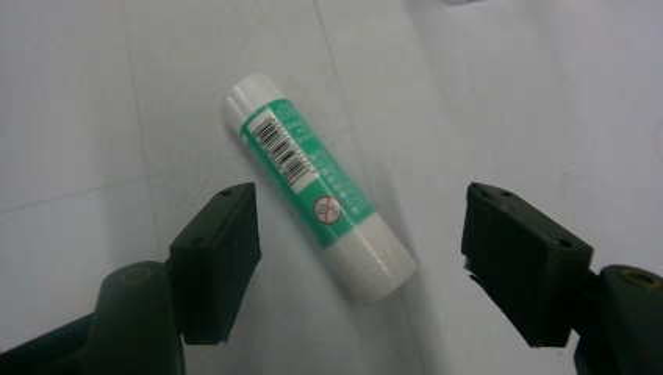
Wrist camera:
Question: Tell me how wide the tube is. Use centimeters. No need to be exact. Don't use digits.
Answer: Two centimetres

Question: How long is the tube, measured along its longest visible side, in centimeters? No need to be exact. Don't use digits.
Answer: Ten centimetres

